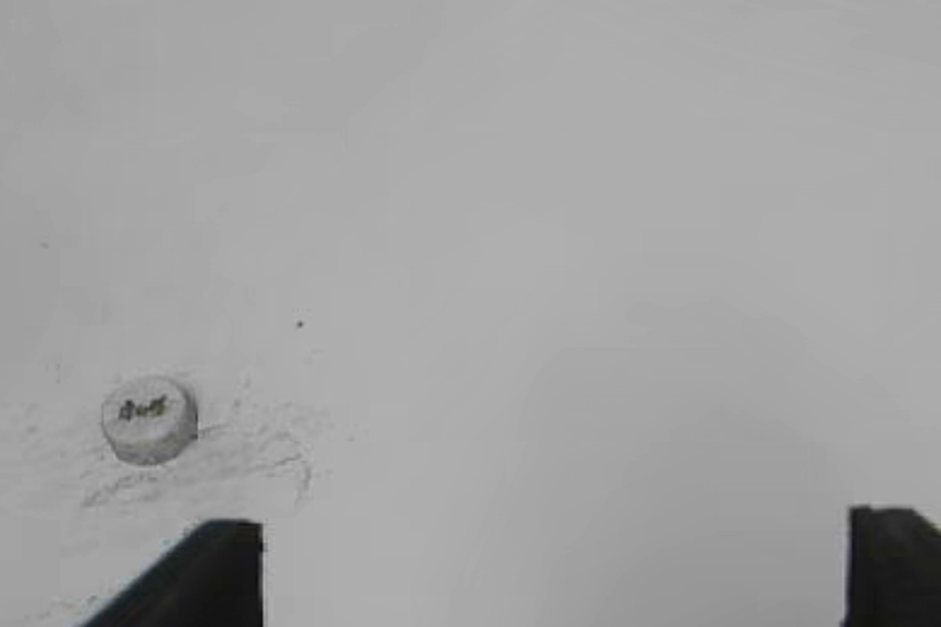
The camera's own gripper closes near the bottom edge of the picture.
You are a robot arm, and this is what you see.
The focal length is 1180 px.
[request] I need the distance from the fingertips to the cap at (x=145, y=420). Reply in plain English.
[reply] Close to 0.306 metres.
